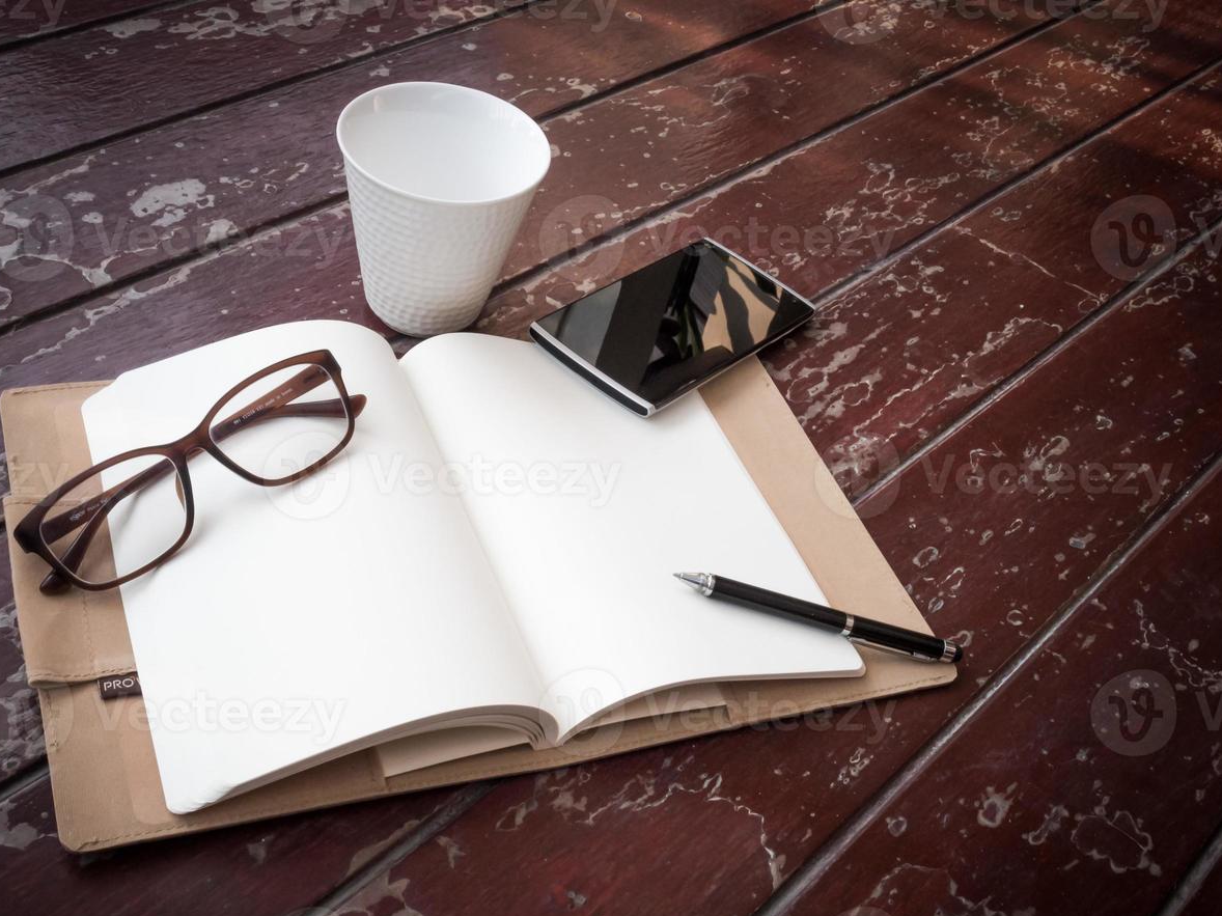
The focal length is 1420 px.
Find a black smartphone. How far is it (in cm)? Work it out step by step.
Location: (672, 324)
Edges: (553, 354), (802, 297)
Apparent size = sqrt((802 - 553)^2 + (354 - 297)^2) = 255 px
Physical size ≈ 10.3 cm
Distance = focal length * physical size / apparent size = 1420 * 10.3 / 255 = 57.4 cm
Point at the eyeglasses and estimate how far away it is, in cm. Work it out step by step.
Location: (160, 480)
Edges: (44, 558), (341, 385)
Apparent size = sqrt((341 - 44)^2 + (558 - 385)^2) = 344 px
Physical size ≈ 11.6 cm
Distance = focal length * physical size / apparent size = 1420 * 11.6 / 344 = 47.9 cm
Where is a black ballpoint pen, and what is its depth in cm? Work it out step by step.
Location: (826, 618)
Edges: (673, 573), (961, 657)
Apparent size = sqrt((961 - 673)^2 + (657 - 573)^2) = 300 px
Physical size ≈ 10.3 cm
Distance = focal length * physical size / apparent size = 1420 * 10.3 / 300 = 48.8 cm
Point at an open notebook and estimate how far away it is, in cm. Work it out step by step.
Location: (440, 565)
Edges: (126, 587), (793, 549)
Apparent size = sqrt((793 - 126)^2 + (587 - 549)^2) = 668 px
Physical size ≈ 22.2 cm
Distance = focal length * physical size / apparent size = 1420 * 22.2 / 668 = 47.2 cm
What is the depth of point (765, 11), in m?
0.786
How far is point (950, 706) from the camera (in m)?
0.506
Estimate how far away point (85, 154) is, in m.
0.601
